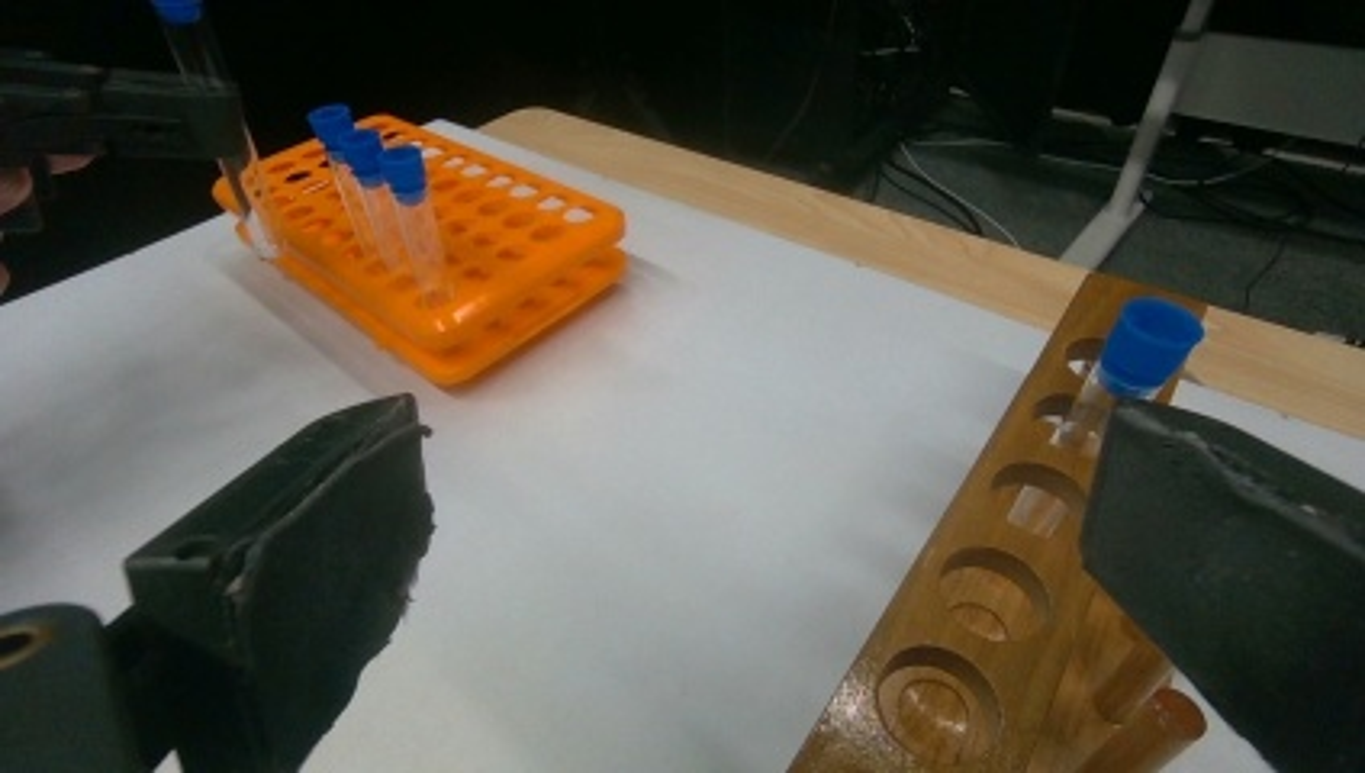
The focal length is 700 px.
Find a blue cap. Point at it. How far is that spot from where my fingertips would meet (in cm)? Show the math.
Where the fingertips would meet: pixel (736, 426), depth ≈ 11.2 cm
Blue cap: pixel (1157, 330), depth ≈ 15.2 cm
Ahead = object depth - fingertip depth = 15.2 - 11.2 = 4.0 cm
Right of the fingertips ≈ 9.5 cm
Down from the fingertips ≈ -1.9 cm
Straight-line distance = √(ahead² + right² + down²) = √(4.0² + 9.5² + (-1.9)²) = 10.5 cm
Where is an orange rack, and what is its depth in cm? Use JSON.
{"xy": [532, 233], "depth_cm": 35.1}
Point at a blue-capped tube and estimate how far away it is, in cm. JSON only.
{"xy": [400, 159], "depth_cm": 27.2}
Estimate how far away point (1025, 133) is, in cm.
149.3
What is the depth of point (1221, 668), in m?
0.068
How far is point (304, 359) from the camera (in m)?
0.364
